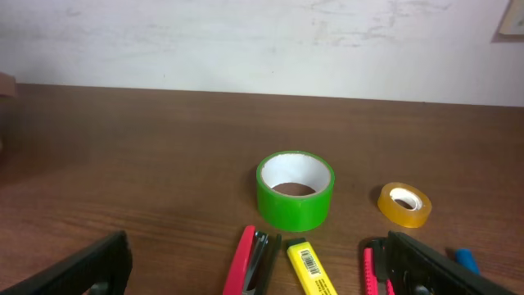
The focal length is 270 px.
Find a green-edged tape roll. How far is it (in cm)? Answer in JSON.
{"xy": [295, 213], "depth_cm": 27.9}
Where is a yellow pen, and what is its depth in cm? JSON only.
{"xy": [315, 282], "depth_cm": 23.1}
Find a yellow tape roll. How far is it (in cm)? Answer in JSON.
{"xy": [399, 193], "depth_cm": 32.4}
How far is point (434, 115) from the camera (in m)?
0.527
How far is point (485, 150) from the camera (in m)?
0.422
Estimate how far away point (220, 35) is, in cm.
57.5
